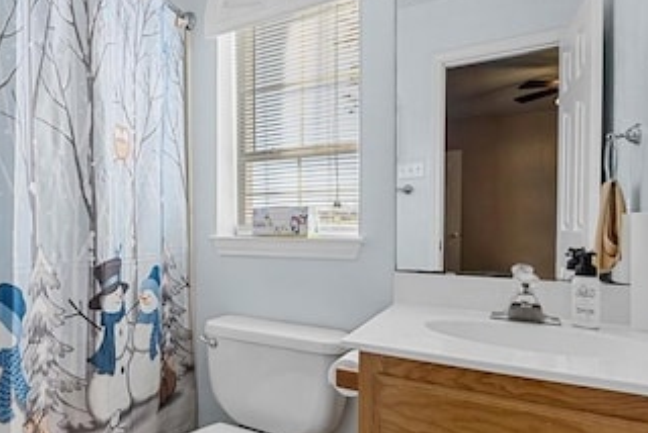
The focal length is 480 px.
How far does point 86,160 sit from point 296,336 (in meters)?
0.87

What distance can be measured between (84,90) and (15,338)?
2.53 feet

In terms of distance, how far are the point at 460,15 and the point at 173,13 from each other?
1042mm

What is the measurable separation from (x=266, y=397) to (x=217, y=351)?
23 centimetres

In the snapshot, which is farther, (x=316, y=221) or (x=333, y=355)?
(x=316, y=221)

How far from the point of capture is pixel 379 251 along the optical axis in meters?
1.65

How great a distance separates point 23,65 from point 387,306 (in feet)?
4.27

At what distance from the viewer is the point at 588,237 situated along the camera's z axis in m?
1.44

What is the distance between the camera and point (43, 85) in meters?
1.22

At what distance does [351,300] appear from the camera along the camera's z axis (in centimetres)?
167

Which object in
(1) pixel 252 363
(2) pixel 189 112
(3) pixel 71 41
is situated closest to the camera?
(3) pixel 71 41

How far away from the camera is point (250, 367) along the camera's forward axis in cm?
159

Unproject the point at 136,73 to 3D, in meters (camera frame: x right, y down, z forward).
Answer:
(-0.68, -0.51, 1.61)

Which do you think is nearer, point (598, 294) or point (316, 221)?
point (598, 294)

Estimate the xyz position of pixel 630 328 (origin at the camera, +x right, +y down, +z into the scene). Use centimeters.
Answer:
(69, 27, 131)

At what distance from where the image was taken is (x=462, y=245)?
5.04 feet

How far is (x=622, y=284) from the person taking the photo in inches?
54.4

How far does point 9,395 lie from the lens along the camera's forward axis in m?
1.08

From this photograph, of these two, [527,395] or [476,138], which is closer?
[527,395]

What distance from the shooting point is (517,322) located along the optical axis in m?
1.35

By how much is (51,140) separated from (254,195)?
85cm

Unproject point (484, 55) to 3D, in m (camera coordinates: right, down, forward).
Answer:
(0.43, -0.46, 1.54)

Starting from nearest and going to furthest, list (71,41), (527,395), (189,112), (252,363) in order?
1. (527,395)
2. (71,41)
3. (252,363)
4. (189,112)
